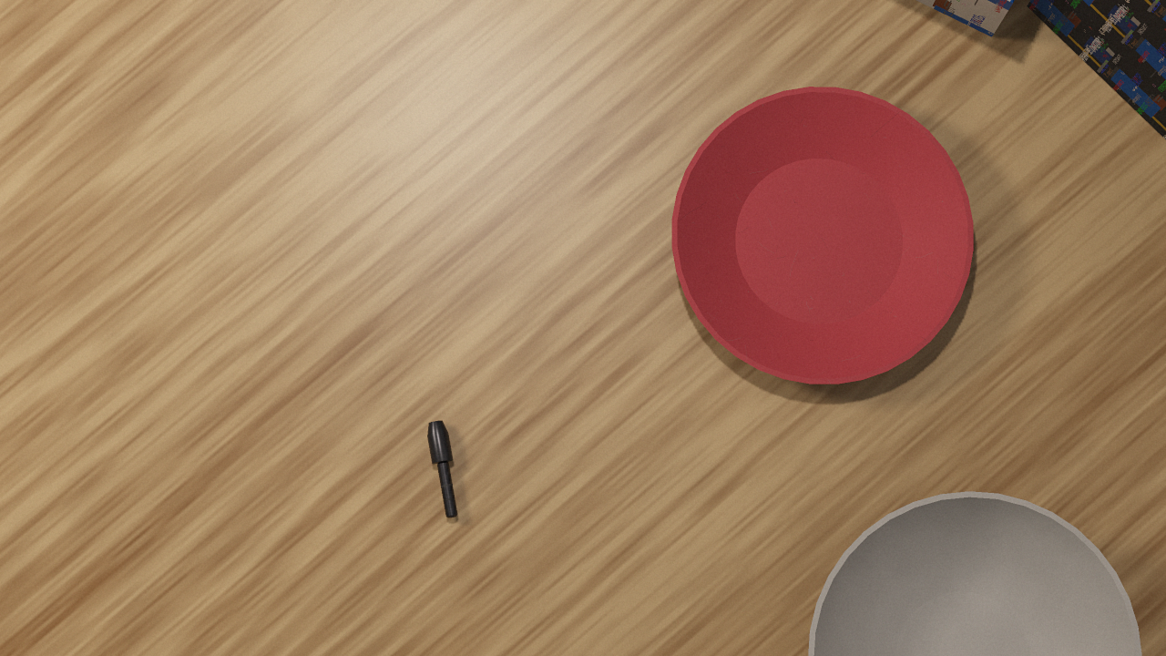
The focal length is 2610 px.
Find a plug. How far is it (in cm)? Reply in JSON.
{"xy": [442, 460], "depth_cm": 138.8}
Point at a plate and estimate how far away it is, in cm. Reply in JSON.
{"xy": [822, 235], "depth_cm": 141.3}
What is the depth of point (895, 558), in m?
1.38
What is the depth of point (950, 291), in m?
1.39
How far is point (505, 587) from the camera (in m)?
1.39
